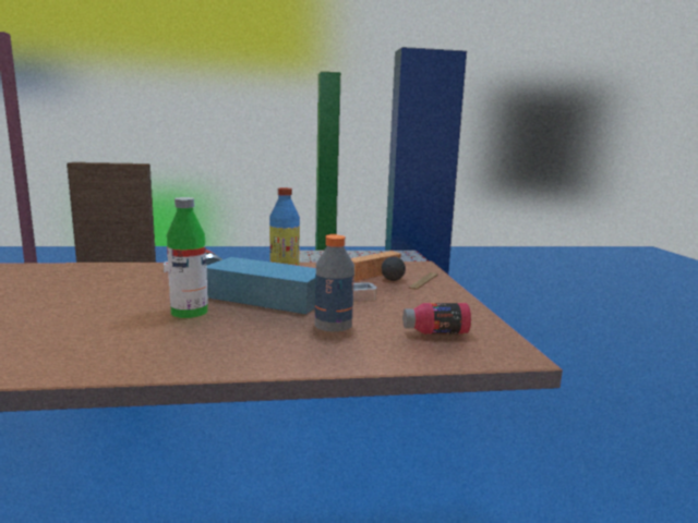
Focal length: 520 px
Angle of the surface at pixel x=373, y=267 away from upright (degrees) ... 0
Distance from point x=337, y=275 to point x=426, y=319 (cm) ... 15.1
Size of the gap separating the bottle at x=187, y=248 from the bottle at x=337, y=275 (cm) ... 18.6
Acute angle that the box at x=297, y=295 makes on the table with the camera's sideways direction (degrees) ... 21
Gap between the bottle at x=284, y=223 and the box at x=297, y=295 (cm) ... 6.3
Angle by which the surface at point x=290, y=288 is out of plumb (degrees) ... 0
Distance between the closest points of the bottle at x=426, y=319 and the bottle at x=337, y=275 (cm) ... 8.0
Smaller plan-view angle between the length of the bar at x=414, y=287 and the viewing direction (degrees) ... 28
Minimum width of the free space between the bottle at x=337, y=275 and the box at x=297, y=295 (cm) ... 3.3
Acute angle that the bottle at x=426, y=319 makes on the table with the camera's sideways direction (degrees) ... 7
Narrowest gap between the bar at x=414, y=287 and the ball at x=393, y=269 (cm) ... 2.8
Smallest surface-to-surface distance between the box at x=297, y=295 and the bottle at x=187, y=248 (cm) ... 4.4
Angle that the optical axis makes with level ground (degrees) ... 14
